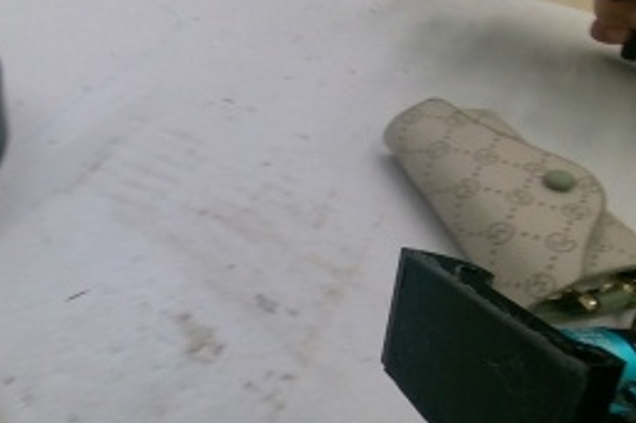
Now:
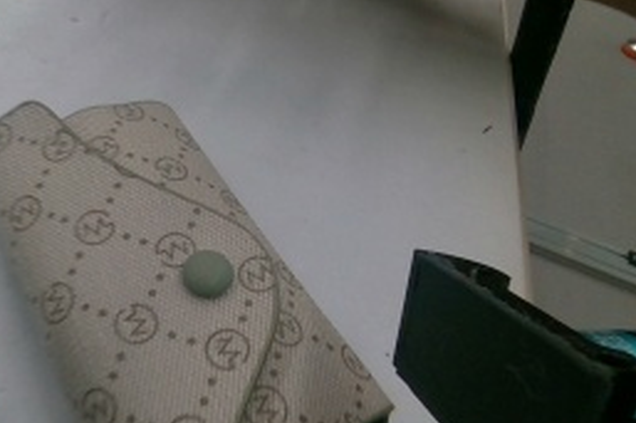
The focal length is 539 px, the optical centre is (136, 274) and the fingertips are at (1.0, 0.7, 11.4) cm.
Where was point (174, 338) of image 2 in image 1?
[543, 204]
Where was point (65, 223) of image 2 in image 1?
[467, 154]
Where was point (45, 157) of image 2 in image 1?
[448, 124]
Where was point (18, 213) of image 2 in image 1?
[433, 150]
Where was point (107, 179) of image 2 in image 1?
[489, 136]
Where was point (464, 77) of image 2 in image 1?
out of view
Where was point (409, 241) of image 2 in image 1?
out of view
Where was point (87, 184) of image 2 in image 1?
[477, 137]
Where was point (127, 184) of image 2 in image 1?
[502, 139]
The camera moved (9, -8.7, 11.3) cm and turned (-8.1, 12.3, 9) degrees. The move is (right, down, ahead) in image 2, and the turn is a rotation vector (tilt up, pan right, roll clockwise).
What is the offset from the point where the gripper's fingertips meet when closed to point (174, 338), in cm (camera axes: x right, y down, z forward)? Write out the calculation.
In image 1: (543, 204)
Lens distortion: small
Corrected for the turn = (543, 204) rotated by (8.1, -12.3, -9) degrees = (375, 89)
Disparity in y = 89 − 338 = -249 px
Pixels from centre = 89 − 274 = -185 px
Depth = (focal length × move down − pixels from centre × move ahead) ÷ disparity = (539 × (-8.7) − (-185) × 11.3) ÷ (-249) = (-4689.3 − (-2090.5)) ÷ (-249) = -2598.8 ÷ (-249) = 10.4 cm
Right of the camera = (x − centre x) × depth ÷ focal length = (174 − 136) × 10.4 ÷ 539 = 0.7 cm
Down from the camera = (y − centre y) × depth ÷ focal length = (338 − 274) × 10.4 ÷ 539 = 1.2 cm
Offset = (right, down, depth) − fingertips = (0.7, 1.2, 10.4) − (1.0, 0.7, 11.4) = (-0.3, 0.5, -1.0) cm
Is that point where the fingertips would close? yes
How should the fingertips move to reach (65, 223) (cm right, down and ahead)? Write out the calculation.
In image 1: (467, 154)
Lens distortion: small
Corrected for the turn = (467, 154) rotated by (8.1, -12.3, -9) degrees = (309, 47)
Disparity in x = 309 − 65 = 244 px
Pixels from centre = 309 − 136 = 173 px
Depth = (focal length × move right − pixels from centre × move ahead) ÷ disparity = (539 × 9 − 173 × 11.3) ÷ 244 = (4851 − 1954.9) ÷ 244 = 2896.1 ÷ 244 = 11.9 cm
Right of the camera = (x − centre x) × depth ÷ focal length = (65 − 136) × 11.9 ÷ 539 = -1.6 cm
Down from the camera = (y − centre y) × depth ÷ focal length = (223 − 274) × 11.9 ÷ 539 = -1.1 cm
Offset = (right, down, depth) − fingertips = (-1.6, -1.1, 11.9) − (1.0, 0.7, 11.4) = (-2.6, -1.8, 0.5) cm
Is that point where the fingertips would close? maybe
